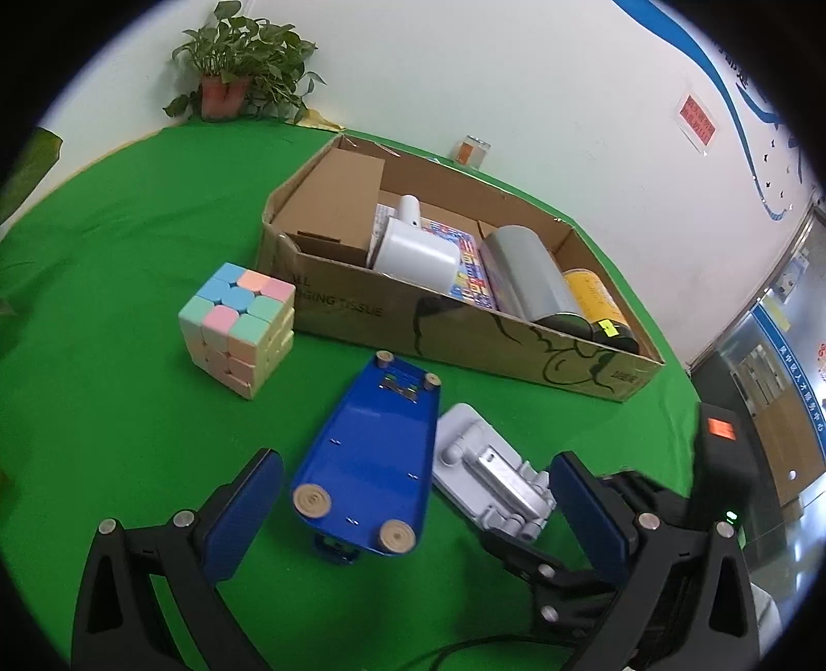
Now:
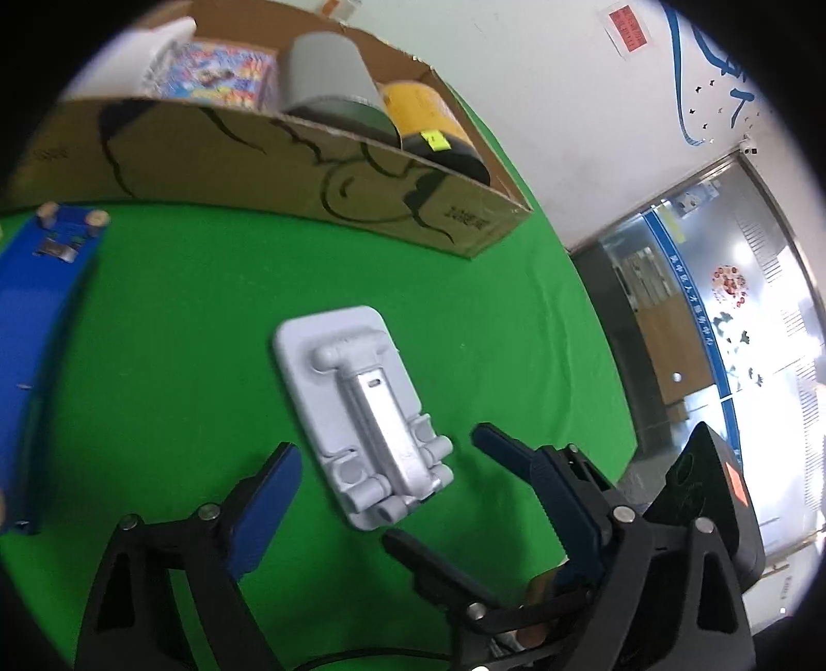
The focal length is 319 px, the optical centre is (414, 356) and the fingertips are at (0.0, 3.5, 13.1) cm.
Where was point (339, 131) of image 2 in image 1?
[564, 334]
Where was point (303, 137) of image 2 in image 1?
[544, 337]
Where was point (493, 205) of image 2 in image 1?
[641, 366]
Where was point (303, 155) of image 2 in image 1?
[541, 346]
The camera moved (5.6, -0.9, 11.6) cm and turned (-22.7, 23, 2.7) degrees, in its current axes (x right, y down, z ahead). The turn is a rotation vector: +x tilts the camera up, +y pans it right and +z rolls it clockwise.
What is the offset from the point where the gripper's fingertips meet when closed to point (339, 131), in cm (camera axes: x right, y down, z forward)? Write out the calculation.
In image 1: (564, 334)
Lens distortion: too large to triangulate
Depth by eye ≈ 12.2 cm
Right of the camera ≈ -3.6 cm
Down from the camera ≈ -10.8 cm
From the fingertips = (right, down, depth) - fingertips = (-3.6, -10.8, 12.2) - (0.0, 3.5, 13.1) = (-3.6, -14.3, -0.9) cm
Between the fingers? no
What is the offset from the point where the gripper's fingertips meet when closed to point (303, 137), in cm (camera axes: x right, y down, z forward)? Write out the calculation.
In image 1: (544, 337)
Lens distortion: too large to triangulate
Depth by eye ≈ 11.8 cm
Right of the camera ≈ -5.3 cm
Down from the camera ≈ -10.4 cm
From the fingertips = (right, down, depth) - fingertips = (-5.3, -10.4, 11.8) - (0.0, 3.5, 13.1) = (-5.3, -13.9, -1.3) cm
Between the fingers? no
